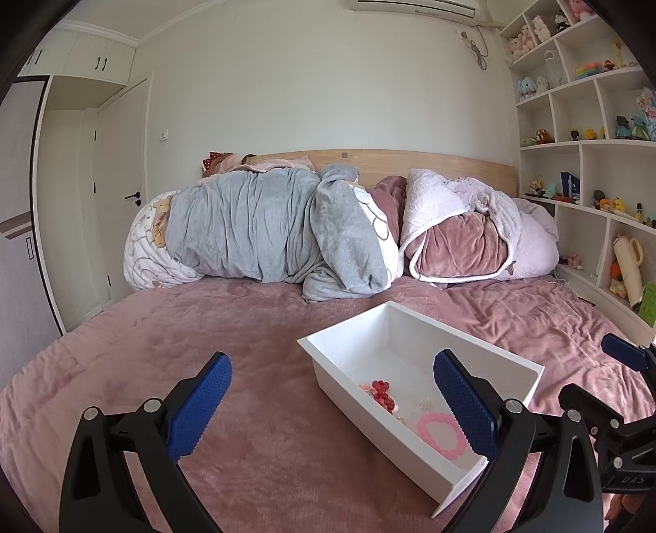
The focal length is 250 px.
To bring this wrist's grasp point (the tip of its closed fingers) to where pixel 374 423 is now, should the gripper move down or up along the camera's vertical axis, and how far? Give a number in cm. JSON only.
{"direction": "down", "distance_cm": 12.1}

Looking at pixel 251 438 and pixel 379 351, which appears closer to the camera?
pixel 251 438

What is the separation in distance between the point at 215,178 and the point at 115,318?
654 mm

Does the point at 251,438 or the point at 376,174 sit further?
the point at 376,174

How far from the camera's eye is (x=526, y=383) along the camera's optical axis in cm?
21.3

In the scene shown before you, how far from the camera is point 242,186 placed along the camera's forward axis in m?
0.847

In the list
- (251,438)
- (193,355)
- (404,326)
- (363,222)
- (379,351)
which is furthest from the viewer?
(363,222)

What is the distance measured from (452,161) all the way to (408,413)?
1314 millimetres

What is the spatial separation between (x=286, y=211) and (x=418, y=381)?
67.0 centimetres

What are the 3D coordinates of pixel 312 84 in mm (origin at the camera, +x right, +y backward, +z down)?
(-104, -1121, -1146)

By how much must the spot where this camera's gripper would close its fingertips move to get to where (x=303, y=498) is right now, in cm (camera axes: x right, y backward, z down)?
(-3.0, -7.3, 20.5)

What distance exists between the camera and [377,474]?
0.762 ft

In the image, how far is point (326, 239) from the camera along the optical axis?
691 mm

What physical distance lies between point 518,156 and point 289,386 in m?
1.631

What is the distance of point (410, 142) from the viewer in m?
1.179

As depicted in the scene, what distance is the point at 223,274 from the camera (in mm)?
893

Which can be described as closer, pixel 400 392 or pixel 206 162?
pixel 400 392

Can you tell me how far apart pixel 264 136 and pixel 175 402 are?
1.526 meters

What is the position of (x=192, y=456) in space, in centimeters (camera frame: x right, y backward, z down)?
(-19.3, -25.1, 24.1)

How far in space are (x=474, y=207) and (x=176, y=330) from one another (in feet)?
3.922

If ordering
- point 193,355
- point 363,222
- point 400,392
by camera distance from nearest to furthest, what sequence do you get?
1. point 400,392
2. point 193,355
3. point 363,222

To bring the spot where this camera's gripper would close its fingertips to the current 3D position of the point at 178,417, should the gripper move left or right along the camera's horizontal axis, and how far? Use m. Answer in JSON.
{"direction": "left", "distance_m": 0.048}

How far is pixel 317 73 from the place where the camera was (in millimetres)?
1091

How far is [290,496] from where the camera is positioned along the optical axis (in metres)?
0.206

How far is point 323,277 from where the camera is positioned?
2.363ft

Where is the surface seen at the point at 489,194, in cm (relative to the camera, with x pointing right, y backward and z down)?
(70.5, -91.1, -39.3)

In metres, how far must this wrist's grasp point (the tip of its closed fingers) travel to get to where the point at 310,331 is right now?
0.439
